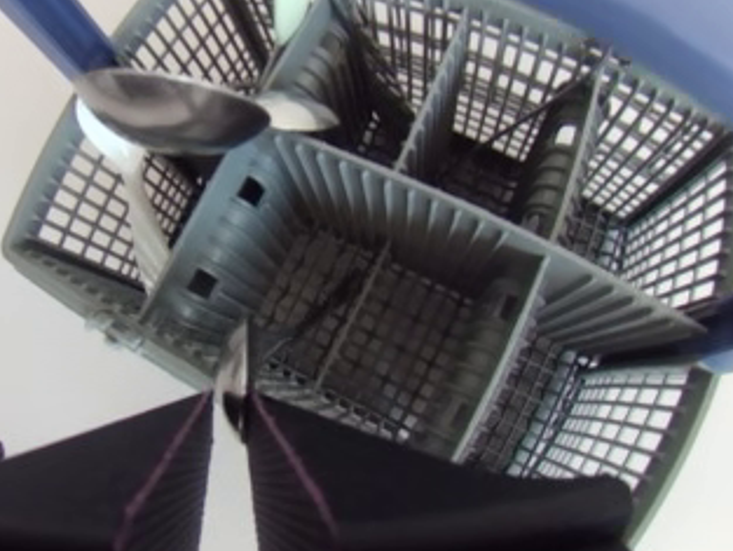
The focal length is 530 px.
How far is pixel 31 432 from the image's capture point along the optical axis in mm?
253

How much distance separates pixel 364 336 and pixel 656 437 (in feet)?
0.465

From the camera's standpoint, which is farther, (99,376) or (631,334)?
(99,376)

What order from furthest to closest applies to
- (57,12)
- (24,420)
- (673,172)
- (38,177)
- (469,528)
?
(24,420) > (673,172) > (38,177) > (57,12) > (469,528)

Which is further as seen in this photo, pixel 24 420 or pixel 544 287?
pixel 24 420

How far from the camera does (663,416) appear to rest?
145mm

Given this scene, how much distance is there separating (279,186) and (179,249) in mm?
52

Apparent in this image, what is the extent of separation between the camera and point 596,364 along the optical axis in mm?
224

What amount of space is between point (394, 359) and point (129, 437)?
0.612 feet

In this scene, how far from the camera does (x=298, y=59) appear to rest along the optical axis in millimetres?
173

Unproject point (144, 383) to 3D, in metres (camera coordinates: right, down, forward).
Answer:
(-0.114, 0.057, 0.256)

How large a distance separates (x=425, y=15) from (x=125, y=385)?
0.748 feet

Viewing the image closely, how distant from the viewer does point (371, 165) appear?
148mm

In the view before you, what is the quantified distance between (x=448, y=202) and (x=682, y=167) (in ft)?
0.363

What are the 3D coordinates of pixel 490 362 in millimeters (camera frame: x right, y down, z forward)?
(39, 26, 162)

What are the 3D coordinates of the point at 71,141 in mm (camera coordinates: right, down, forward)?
(-102, -48, 163)

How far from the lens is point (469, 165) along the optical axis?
0.256 m

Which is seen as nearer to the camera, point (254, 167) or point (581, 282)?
point (581, 282)

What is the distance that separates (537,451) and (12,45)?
1.450 ft

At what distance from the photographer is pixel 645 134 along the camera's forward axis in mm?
176

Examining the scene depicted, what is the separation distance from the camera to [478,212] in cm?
14.2

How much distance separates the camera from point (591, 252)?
0.250 metres

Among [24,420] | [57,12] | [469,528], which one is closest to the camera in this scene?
[469,528]
